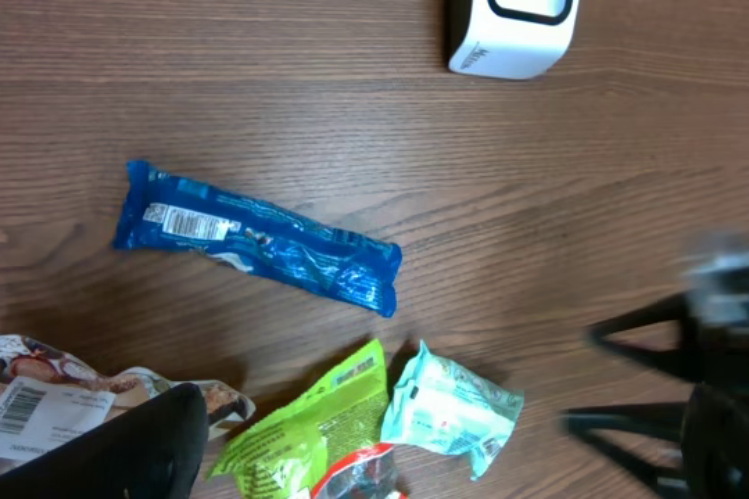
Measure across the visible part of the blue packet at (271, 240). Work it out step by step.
Physical size ≈ 18.7 cm
Endpoints: (125, 203), (397, 272)
Apparent size = √((397 − 125)² + (272 − 203)²) = 281 px
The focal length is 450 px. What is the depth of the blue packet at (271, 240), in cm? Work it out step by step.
Distance from the camera = focal length × physical size ÷ apparent size = 450 × 18.7 ÷ 281 = 29.9 cm
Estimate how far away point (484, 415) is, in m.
0.359
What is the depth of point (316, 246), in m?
0.319
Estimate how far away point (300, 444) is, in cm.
30.8
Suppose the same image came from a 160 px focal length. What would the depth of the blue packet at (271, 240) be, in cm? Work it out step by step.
Distance from the camera = focal length × physical size ÷ apparent size = 160 × 18.7 ÷ 281 = 10.6 cm
